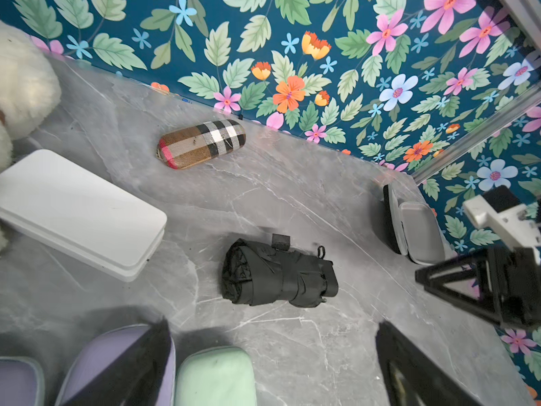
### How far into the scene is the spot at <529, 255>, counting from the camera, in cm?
About 21.5 cm.

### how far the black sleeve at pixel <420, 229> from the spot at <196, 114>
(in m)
About 0.604 m.

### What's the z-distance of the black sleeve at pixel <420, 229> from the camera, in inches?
About 23.2 in.

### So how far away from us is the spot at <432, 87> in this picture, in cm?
About 54.9 cm.

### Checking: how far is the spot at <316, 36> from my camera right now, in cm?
About 42.2 cm.

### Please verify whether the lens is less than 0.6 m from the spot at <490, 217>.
Yes.

